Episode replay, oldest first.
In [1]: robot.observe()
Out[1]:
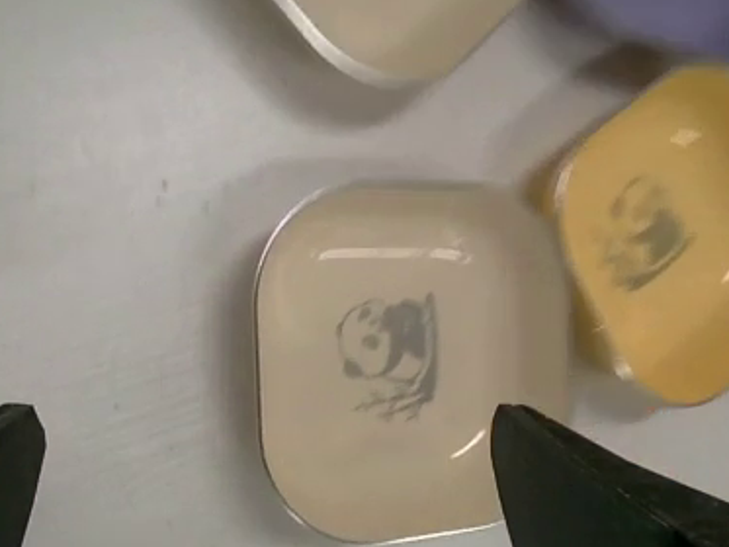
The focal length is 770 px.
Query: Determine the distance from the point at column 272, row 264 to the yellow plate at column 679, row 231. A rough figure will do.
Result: approx. 22 centimetres
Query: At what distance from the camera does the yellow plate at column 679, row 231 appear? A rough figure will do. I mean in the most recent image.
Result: approx. 41 centimetres
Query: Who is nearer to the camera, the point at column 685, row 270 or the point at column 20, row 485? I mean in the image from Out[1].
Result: the point at column 20, row 485
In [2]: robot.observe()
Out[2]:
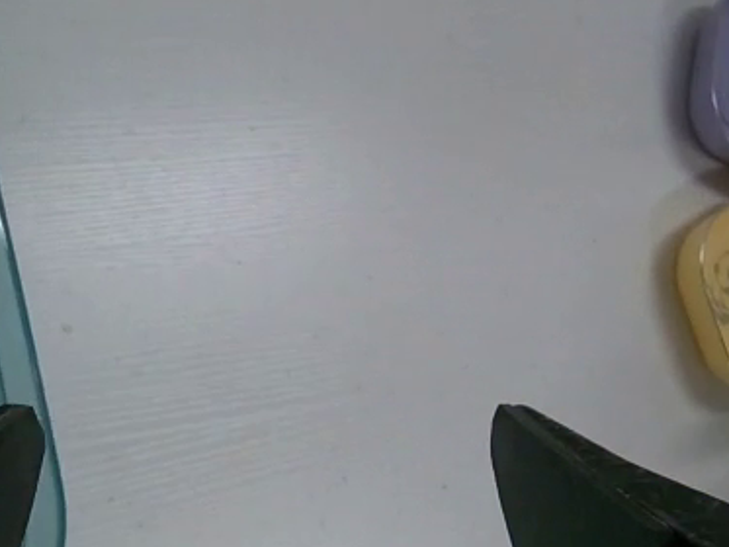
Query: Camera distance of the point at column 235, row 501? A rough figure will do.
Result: approx. 38 centimetres
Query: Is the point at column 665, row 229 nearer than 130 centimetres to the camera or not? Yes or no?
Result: yes
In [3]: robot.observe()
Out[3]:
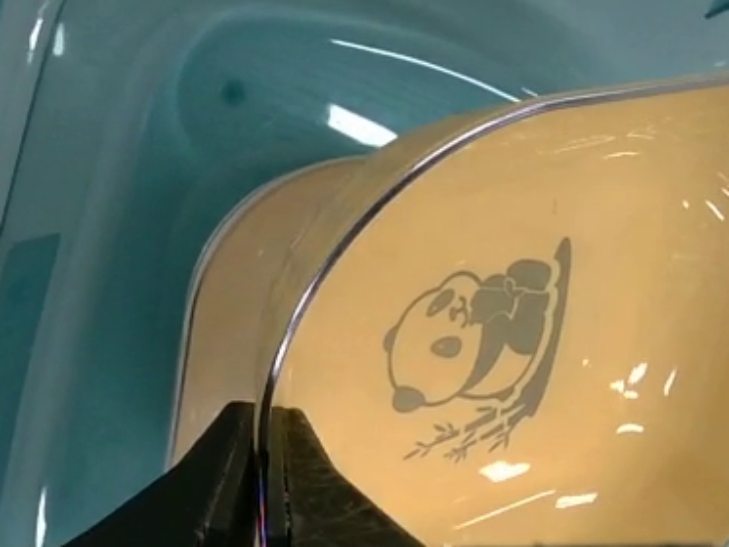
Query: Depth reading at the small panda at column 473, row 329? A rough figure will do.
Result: approx. 18 centimetres
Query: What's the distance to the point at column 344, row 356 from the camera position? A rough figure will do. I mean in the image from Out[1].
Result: approx. 33 centimetres
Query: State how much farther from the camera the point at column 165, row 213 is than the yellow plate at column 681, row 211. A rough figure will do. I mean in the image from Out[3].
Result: approx. 6 centimetres
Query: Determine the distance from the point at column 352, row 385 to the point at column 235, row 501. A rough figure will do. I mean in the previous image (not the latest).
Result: approx. 9 centimetres
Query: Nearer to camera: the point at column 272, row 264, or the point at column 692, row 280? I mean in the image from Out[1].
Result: the point at column 272, row 264
